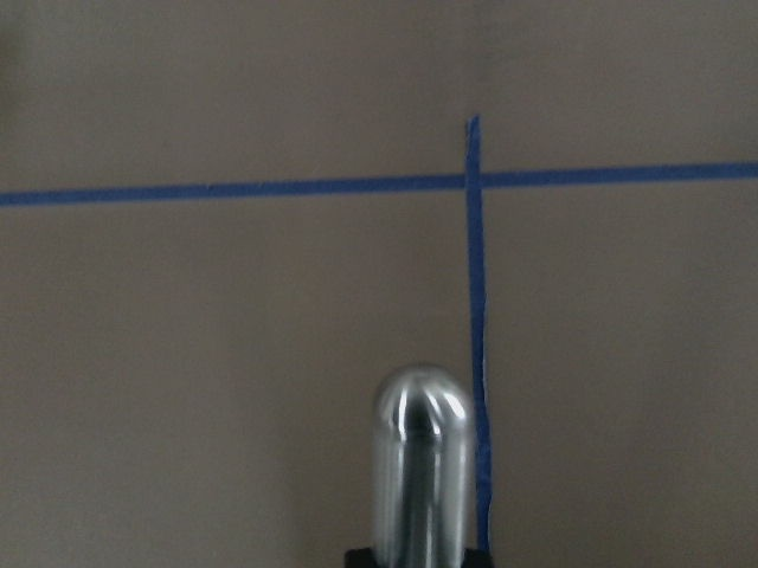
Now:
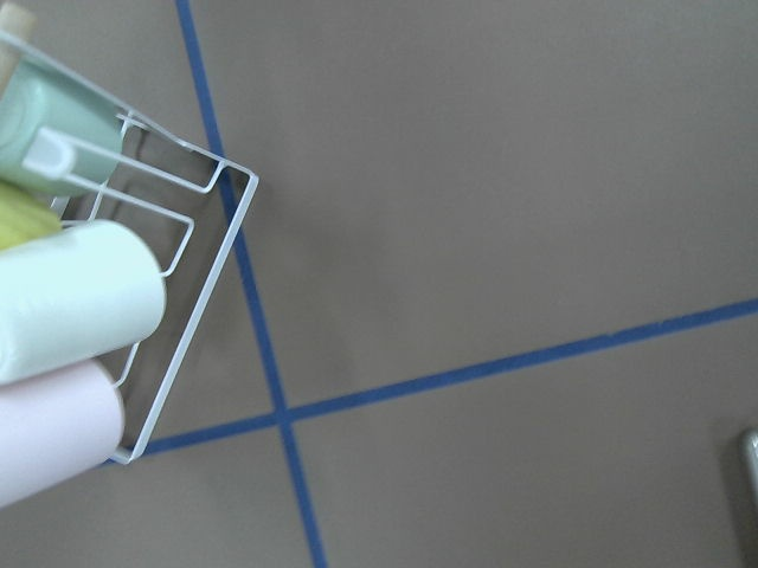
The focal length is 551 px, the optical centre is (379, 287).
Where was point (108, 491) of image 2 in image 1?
out of view
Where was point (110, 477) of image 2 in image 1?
out of view
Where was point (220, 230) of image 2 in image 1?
out of view
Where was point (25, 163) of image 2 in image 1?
out of view
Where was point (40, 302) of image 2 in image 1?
out of view
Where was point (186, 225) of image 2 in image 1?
out of view
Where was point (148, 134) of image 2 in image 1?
out of view
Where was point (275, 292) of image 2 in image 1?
out of view
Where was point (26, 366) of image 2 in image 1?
out of view
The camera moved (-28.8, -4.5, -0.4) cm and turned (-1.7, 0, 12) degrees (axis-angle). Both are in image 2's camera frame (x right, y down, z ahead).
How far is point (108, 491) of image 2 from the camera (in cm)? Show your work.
Same point in image 1: out of view, so can't triangulate
Depth ~ 40.2 cm
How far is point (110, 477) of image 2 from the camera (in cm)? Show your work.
Same point in image 1: out of view, so can't triangulate
Depth ~ 40.3 cm
